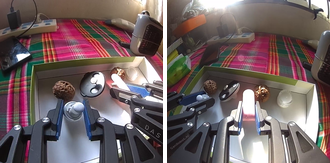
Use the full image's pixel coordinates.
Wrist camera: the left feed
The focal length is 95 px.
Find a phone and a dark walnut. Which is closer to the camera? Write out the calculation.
Phone: pixel (13, 53), depth ~ 19.2 cm
Dark walnut: pixel (64, 90), depth ~ 11.8 cm
Comparison: 11.8 < 19.2
Closer to the camera: dark walnut
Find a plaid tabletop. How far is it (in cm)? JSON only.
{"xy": [73, 38], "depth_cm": 26.2}
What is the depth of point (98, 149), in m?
0.095
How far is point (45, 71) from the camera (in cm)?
14.8
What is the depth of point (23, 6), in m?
0.296
